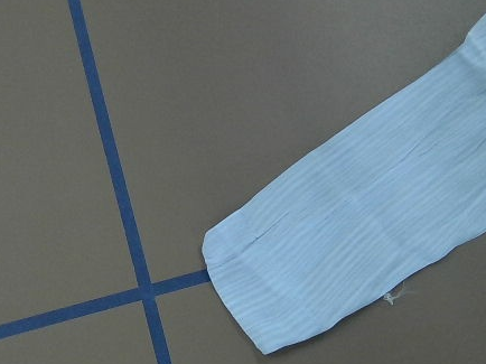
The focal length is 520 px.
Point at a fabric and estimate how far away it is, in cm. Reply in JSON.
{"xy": [433, 167], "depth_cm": 42.1}
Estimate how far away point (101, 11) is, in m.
0.44
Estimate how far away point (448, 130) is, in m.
0.43
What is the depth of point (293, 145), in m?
0.42
